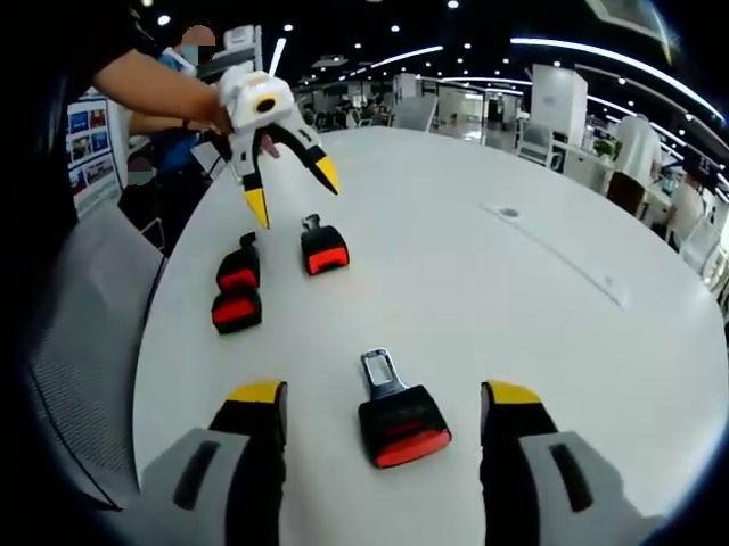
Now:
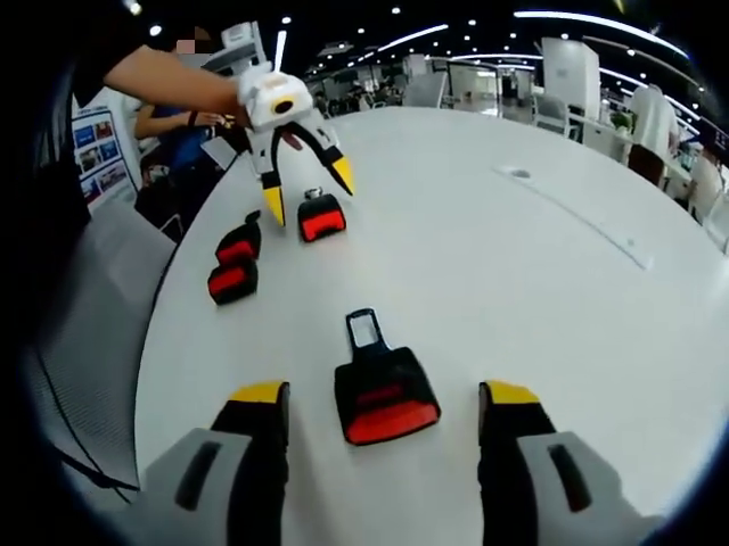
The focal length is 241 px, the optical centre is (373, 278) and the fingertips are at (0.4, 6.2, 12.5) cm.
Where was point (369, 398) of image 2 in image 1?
[390, 430]
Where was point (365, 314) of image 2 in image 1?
[378, 354]
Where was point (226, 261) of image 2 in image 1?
[228, 288]
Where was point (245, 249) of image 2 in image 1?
[248, 278]
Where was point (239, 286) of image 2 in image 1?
[246, 318]
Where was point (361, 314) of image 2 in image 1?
[375, 354]
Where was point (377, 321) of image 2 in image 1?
[390, 361]
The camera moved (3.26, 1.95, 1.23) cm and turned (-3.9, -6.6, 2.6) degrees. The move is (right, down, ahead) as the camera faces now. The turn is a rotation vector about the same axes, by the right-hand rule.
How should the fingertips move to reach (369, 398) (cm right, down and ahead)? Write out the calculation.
Match in image 1: (390, 430)
Lens distortion: too large to triangulate
Estimated depth: about 10.5 cm
Right of the camera: about -0.2 cm
Down from the camera: about 5.8 cm
Offset = (right, down, depth) - fingertips = (-0.2, 5.8, 10.5) - (0.4, 6.2, 12.5) = (-0.6, -0.4, -2.0) cm
Between the fingers? yes
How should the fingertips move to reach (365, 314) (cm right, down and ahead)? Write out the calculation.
Match in image 1: (378, 354)
Lens distortion: small
With the camera's turn undone = (378, 354) rotated by (3.9, 6.6, -2.6) degrees = (409, 336)
Disparity in x = 409 - 365 = 44 px
Pixels from centre = 409 - 373 = 36 px
Depth = (focal length * move right - pixels from centre * move ahead) / disparity = (241 * 3.26 - 36 * 1.23) / 44 = (785.66 - 44.28) / 44 = 741.38 / 44 = 16.8 cm
Right of the camera = (x - centre x) * depth / focal length = (365 - 373) * 16.8 / 241 = -0.6 cm
Down from the camera = (y - centre y) * depth / focal length = (314 - 278) * 16.8 / 241 = 2.5 cm
Offset = (right, down, depth) - fingertips = (-0.6, 2.5, 16.8) - (0.4, 6.2, 12.5) = (-1.0, -3.7, 4.3) cm
Between the fingers? no
